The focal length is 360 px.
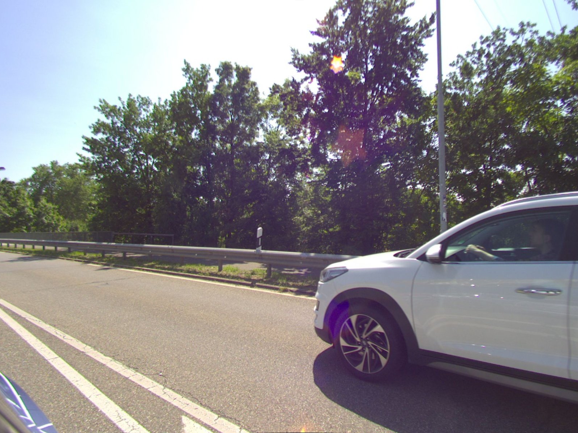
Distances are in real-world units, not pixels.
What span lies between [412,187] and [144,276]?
1012cm

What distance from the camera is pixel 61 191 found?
3103 inches

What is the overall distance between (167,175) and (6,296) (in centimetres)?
1454

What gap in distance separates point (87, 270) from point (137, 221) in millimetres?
11349

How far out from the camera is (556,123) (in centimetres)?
1163

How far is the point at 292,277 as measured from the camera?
34.8 ft

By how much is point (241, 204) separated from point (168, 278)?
22.5 feet

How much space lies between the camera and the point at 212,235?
18.7 m

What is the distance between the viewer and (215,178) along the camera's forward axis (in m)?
17.7

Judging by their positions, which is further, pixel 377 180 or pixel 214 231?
pixel 214 231

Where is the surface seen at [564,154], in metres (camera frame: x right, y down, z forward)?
(7.23, -1.57, 9.21)

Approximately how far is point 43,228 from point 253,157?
47329 mm

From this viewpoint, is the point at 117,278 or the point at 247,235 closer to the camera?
the point at 117,278

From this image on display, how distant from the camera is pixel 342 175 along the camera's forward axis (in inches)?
523

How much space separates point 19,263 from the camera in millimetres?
17221

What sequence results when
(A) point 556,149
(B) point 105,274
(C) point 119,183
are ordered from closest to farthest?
(A) point 556,149
(B) point 105,274
(C) point 119,183

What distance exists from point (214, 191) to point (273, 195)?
3.47 meters

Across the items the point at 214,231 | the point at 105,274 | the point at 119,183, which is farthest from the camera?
the point at 119,183

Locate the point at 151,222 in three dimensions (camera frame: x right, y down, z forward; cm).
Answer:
(-873, 35, 2338)

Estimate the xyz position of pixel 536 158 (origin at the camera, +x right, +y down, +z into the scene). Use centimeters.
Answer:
(666, -150, 945)

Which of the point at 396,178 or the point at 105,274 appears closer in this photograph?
the point at 105,274

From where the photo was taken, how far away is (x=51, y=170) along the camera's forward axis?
81895mm

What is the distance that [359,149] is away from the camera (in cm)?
1474
